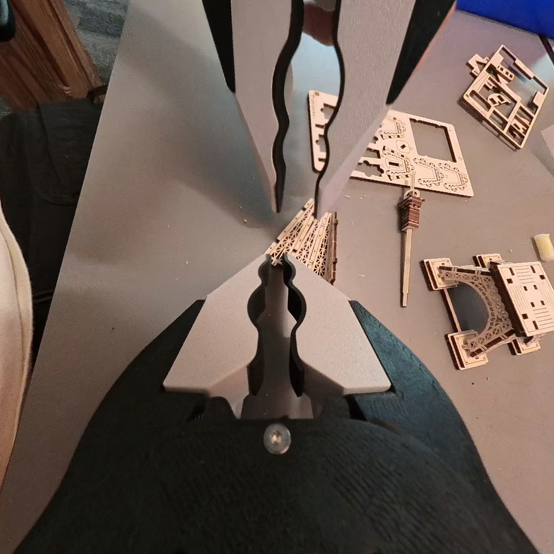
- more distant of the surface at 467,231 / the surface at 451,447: the surface at 467,231
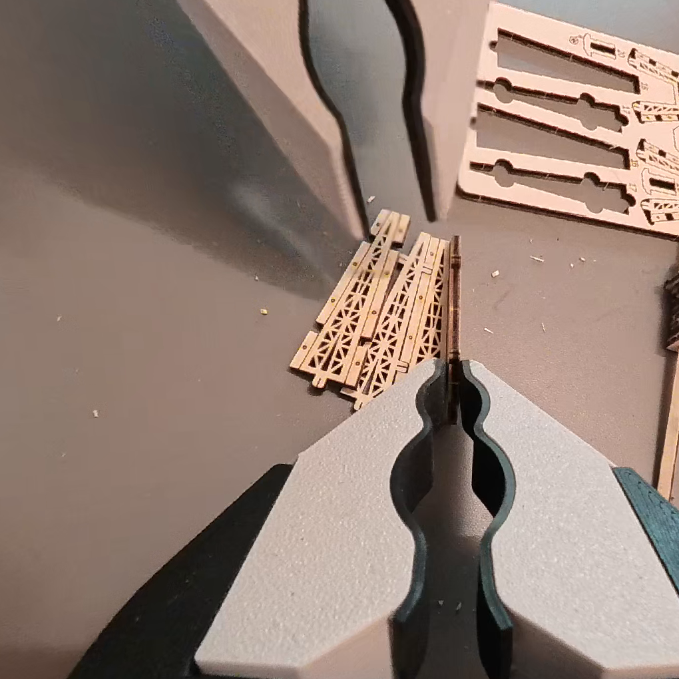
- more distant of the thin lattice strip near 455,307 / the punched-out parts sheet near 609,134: the punched-out parts sheet
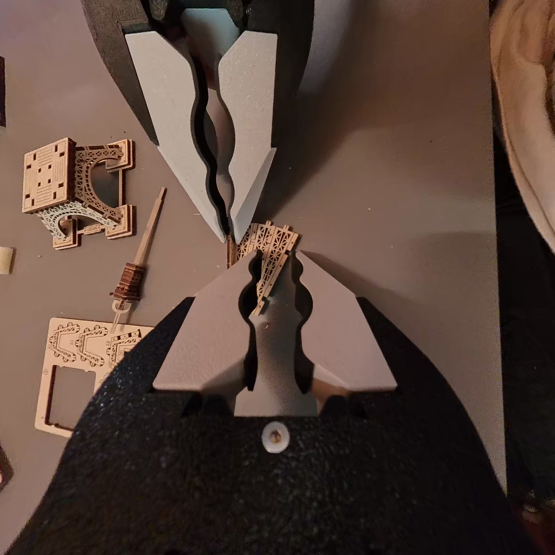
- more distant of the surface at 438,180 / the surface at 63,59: the surface at 63,59
